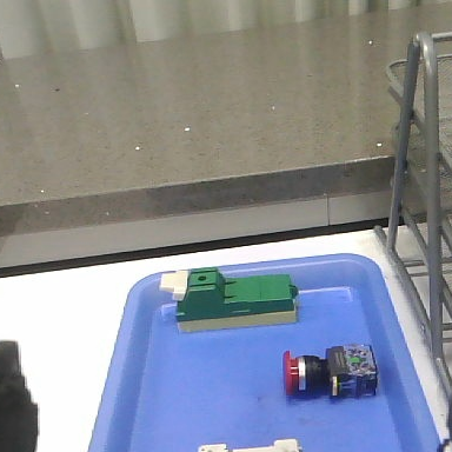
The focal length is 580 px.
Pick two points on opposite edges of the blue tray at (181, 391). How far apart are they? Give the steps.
Real size: about 25.6 cm
Edge pixels: (99, 410), (427, 410)
Apparent size = 427 - 99 = 328 px
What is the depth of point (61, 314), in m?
0.623
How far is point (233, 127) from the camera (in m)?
0.748
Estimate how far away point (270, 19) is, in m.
1.142
